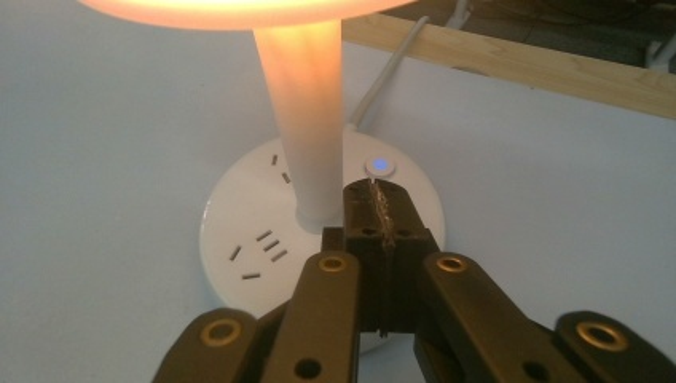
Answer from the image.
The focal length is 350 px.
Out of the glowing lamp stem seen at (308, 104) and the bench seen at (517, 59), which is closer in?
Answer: glowing lamp stem
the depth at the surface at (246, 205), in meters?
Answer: 0.168
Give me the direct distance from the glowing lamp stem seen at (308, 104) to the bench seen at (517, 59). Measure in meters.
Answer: 0.302
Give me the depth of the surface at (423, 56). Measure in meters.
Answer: 0.329
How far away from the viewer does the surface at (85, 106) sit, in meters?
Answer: 0.260
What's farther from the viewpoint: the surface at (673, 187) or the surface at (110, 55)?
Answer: surface at (110, 55)
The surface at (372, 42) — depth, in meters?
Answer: 0.344
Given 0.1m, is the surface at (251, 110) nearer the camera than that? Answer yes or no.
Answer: no
